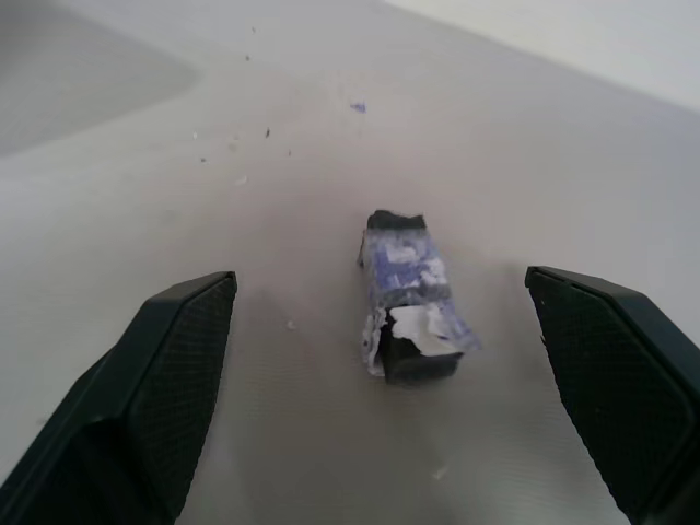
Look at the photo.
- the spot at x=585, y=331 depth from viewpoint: 7.7 cm
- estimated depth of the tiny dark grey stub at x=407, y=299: 9.2 cm
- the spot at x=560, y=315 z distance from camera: 8.7 cm
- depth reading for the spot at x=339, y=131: 16.1 cm
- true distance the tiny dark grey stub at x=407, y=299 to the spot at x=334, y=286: 2.7 cm
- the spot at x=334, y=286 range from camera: 11.4 cm
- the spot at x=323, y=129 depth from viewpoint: 16.2 cm
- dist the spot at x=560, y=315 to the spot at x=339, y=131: 10.5 cm
